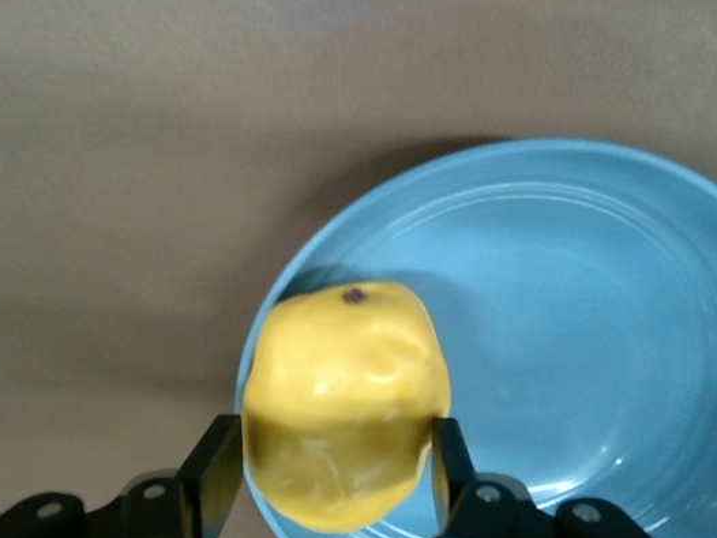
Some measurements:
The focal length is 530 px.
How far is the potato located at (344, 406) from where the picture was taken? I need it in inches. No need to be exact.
Looks like 6 in.
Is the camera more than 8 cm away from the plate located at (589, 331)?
yes
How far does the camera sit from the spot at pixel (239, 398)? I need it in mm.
Its depth is about 157 mm.
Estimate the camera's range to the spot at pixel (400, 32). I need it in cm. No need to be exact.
Estimated at 16 cm.
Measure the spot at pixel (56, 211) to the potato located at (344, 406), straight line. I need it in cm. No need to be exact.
Approximately 12 cm.
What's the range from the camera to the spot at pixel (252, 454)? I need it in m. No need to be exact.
It's 0.15 m away.
